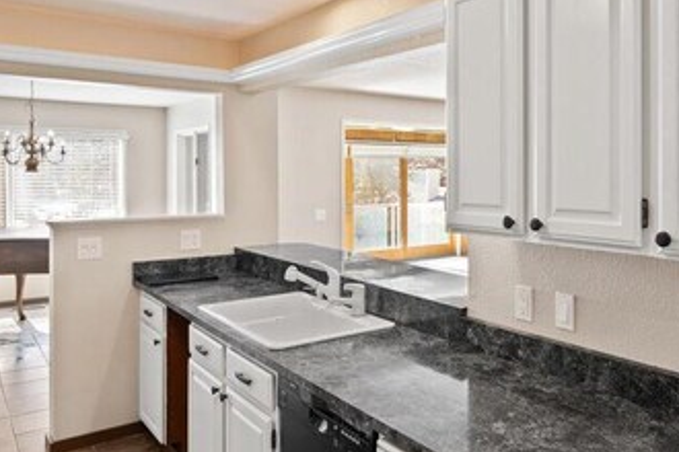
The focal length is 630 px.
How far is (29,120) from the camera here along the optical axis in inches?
278

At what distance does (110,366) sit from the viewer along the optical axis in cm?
376

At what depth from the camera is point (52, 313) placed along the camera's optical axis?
3.57 metres

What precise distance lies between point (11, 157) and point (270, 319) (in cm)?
510

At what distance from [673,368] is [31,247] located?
5215mm

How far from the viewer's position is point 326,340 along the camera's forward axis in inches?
95.6

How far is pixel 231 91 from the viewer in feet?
13.3

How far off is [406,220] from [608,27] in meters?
5.25

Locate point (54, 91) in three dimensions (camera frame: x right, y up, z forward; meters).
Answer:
(-2.65, 1.29, 6.19)

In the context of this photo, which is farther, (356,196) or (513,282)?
(356,196)

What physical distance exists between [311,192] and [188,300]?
2.83 metres

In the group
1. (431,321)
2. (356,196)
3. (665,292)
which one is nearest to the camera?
(665,292)

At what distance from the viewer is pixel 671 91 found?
1275 mm

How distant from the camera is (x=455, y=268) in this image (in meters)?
4.93

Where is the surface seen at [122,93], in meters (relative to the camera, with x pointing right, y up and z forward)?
(-2.06, 1.30, 6.27)

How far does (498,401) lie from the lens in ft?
5.83

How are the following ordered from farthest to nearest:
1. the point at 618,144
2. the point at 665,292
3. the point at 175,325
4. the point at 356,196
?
the point at 356,196
the point at 175,325
the point at 665,292
the point at 618,144

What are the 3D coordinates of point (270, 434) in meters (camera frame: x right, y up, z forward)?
(-0.22, -0.71, 2.26)

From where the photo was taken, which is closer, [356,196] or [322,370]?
[322,370]

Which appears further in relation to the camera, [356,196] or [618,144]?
[356,196]

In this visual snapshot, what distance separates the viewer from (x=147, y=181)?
7.70m

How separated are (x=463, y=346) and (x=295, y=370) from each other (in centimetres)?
63

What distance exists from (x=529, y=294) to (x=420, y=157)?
4.68 metres
